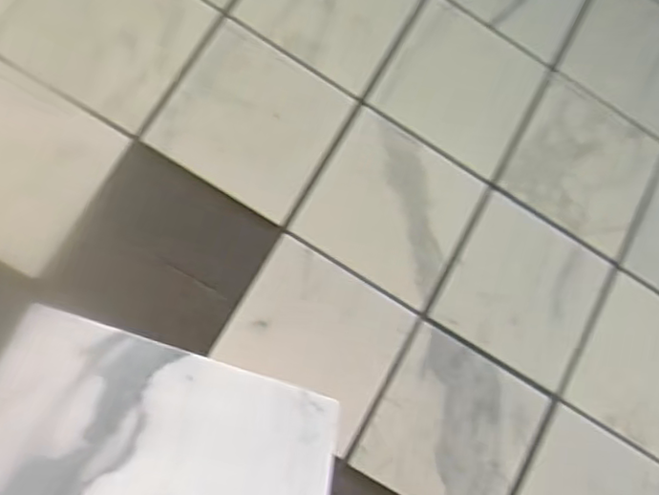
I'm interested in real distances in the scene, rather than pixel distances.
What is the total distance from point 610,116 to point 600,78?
0.425ft

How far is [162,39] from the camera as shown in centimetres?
124.9

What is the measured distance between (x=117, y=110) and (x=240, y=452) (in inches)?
32.79

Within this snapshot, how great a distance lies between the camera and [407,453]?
1292 millimetres

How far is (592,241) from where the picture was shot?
1352mm

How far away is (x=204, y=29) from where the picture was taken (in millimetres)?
1266

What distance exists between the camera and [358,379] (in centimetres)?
128.3

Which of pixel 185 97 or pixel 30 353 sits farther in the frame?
pixel 185 97

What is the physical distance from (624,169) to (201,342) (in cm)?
94.8

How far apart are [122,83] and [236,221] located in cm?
33.5

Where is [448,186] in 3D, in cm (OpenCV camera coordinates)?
(24.3, -12.4, 131.8)

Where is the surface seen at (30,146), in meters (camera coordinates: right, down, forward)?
(-0.561, -0.189, 1.207)

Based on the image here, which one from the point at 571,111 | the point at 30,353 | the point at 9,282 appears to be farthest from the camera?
the point at 571,111

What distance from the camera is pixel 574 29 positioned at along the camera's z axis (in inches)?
54.88

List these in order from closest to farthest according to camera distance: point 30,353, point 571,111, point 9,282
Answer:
point 30,353
point 9,282
point 571,111

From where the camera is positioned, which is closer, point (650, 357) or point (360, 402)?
point (360, 402)

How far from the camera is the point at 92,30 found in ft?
3.979

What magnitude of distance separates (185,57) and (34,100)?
29.2cm

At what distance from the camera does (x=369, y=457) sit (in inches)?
50.64

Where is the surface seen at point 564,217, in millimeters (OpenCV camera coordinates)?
(494, -63, 1352)

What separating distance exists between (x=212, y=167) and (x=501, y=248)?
0.613 meters

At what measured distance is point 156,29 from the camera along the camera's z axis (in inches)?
49.01

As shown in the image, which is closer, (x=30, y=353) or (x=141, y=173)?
(x=30, y=353)
